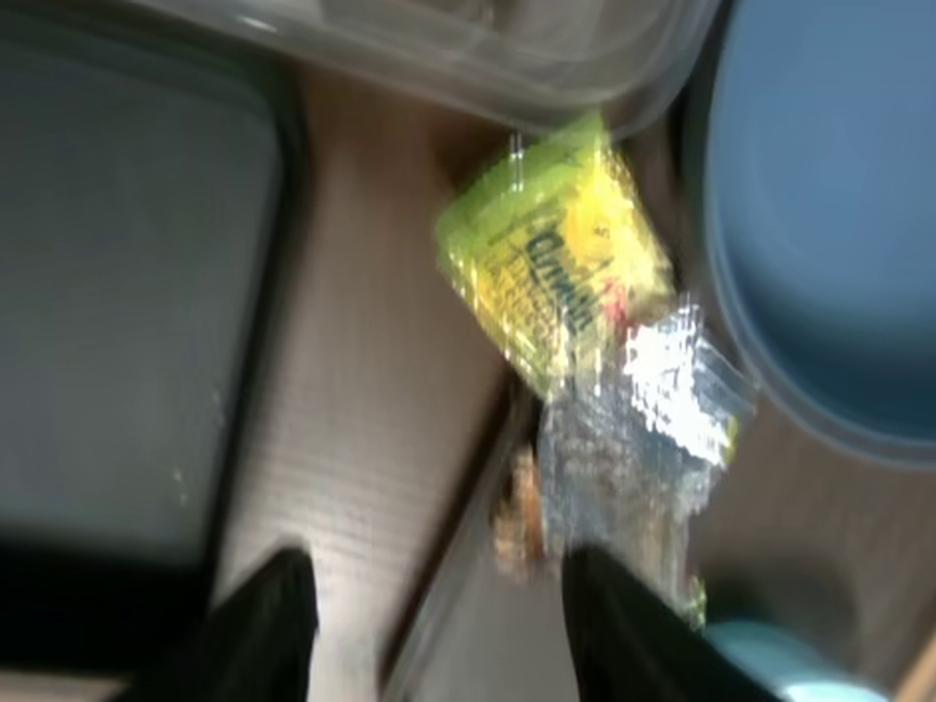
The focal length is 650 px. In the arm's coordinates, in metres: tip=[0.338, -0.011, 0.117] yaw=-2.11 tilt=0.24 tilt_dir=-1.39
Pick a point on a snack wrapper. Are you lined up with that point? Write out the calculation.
Snack wrapper: at (551, 253)
Going straight down, the gripper lands at: (367, 339)
Gap right in the image ≈ 0.051 m
Gap up in the image ≈ 0.031 m
Image right, in the arm's axes = (cos(yaw), sin(yaw)) = (cos(-2.11), sin(-2.11)) = (-0.513, -0.858)
Image up, in the arm's axes = (-sin(yaw), cos(yaw)) = (0.858, -0.513)
Move = gap right · image right + gap up · image up = 0.051 · (-0.513, -0.858) + 0.031 · (0.858, -0.513) = (0.000, -0.060) m
Goal = tip + move = (0.338, -0.011) + (0.000, -0.060) = (0.338, -0.071) m
Length of the move = √(0.000² + (-0.060)²) = 0.060 m
Lined up (within 0.02 m)? 0.060 ≥ 0.02, so no
